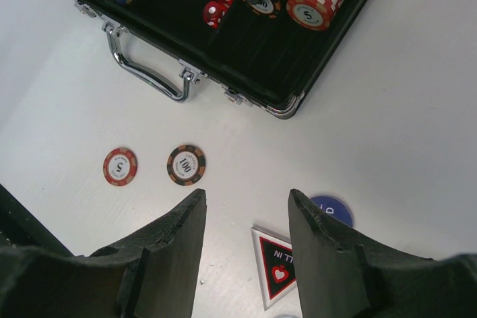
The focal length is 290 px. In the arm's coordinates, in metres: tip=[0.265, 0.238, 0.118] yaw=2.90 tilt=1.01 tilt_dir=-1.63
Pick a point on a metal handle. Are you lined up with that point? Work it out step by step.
Metal handle: at (114, 29)
Going straight down, the gripper lands at: (282, 191)
Error right in the image ≈ -0.161 m
Error up in the image ≈ 0.158 m
Image right, in the arm's axes = (cos(yaw), sin(yaw)) = (cos(2.90), sin(2.90)) = (-0.971, 0.239)
Image up, in the arm's axes = (-sin(yaw), cos(yaw)) = (-0.239, -0.971)
Move = error right · image right + error up · image up = -0.161 · (-0.971, 0.239) + 0.158 · (-0.239, -0.971) = (0.119, -0.192) m
Goal = tip + move = (0.265, 0.238) + (0.119, -0.192) = (0.384, 0.046) m
Length of the move = √(0.119² + (-0.192)²) = 0.226 m
Lined up (within 0.02 m)? 0.226 ≥ 0.02, so no
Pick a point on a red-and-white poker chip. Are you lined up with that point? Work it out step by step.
Red-and-white poker chip: at (120, 164)
Going straight down, the gripper lands at: (282, 191)
Error right in the image ≈ -0.169 m
Error up in the image ≈ 0.027 m
Image right, in the arm's axes = (cos(yaw), sin(yaw)) = (cos(2.90), sin(2.90)) = (-0.971, 0.239)
Image up, in the arm's axes = (-sin(yaw), cos(yaw)) = (-0.239, -0.971)
Move = error right · image right + error up · image up = -0.169 · (-0.971, 0.239) + 0.027 · (-0.239, -0.971) = (0.158, -0.067) m
Goal = tip + move = (0.265, 0.238) + (0.158, -0.067) = (0.423, 0.171) m
Length of the move = √(0.158² + (-0.067)²) = 0.172 m
Lined up (within 0.02 m)? 0.172 ≥ 0.02, so no
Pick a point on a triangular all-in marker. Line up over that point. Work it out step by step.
Triangular all-in marker: at (272, 249)
Going straight down, the gripper lands at: (282, 191)
Error right in the image ≈ -0.008 m
Error up in the image ≈ -0.050 m
Image right, in the arm's axes = (cos(yaw), sin(yaw)) = (cos(2.90), sin(2.90)) = (-0.971, 0.239)
Image up, in the arm's axes = (-sin(yaw), cos(yaw)) = (-0.239, -0.971)
Move = error right · image right + error up · image up = -0.008 · (-0.971, 0.239) + (-0.050) · (-0.239, -0.971) = (0.020, 0.047) m
Goal = tip + move = (0.265, 0.238) + (0.020, 0.047) = (0.285, 0.285) m
Length of the move = √(0.020² + 0.047²) = 0.051 m
Lined up before the move (within 0.02 m)? 0.051 ≥ 0.02, so no
